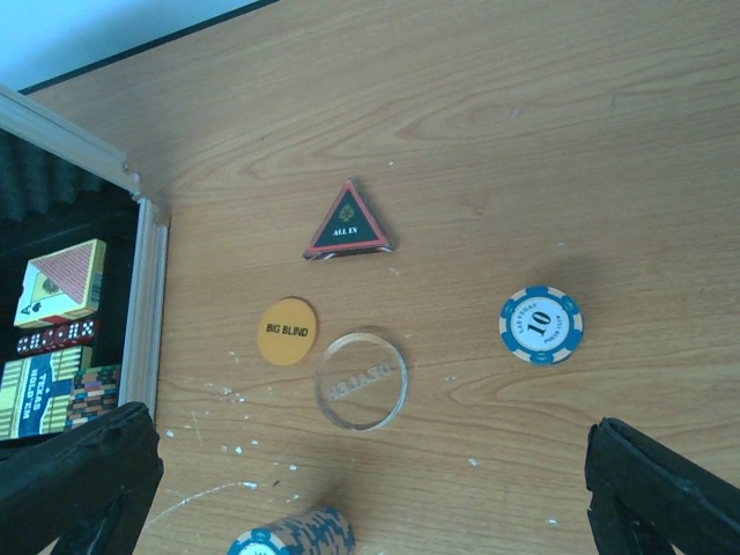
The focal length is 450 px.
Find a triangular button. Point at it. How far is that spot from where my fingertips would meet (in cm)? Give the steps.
Where the fingertips would meet: at (376, 429), depth ≈ 9.6 cm
Triangular button: at (350, 230), depth ≈ 32.2 cm
Ahead = object depth − fingertip depth = 32.2 − 9.6 = 22.6 cm
Right of the fingertips ≈ -1.5 cm
Down from the fingertips ≈ -6.4 cm
Straight-line distance = √(ahead² + right² + down²) = √(22.6² + (-1.5)² + (-6.4)²) = 23.5 cm
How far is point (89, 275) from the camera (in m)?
0.381
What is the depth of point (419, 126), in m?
0.340
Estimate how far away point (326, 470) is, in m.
0.284
